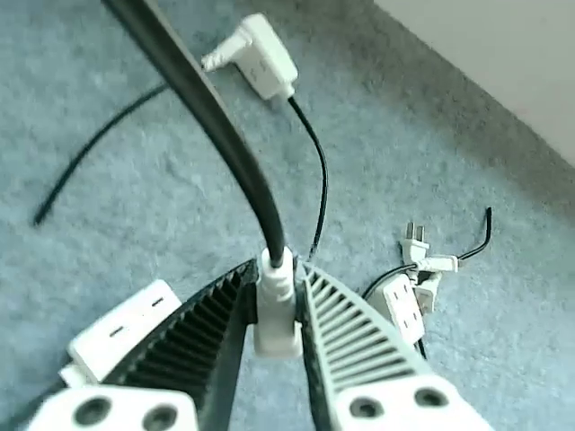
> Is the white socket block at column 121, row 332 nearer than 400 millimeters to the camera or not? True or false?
True
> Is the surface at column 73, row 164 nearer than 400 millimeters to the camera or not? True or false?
True
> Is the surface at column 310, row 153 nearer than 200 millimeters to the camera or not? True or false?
False
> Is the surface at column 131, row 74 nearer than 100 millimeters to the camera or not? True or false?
False
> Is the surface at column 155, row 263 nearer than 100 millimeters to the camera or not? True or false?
False
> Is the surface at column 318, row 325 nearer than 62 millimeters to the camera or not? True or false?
False
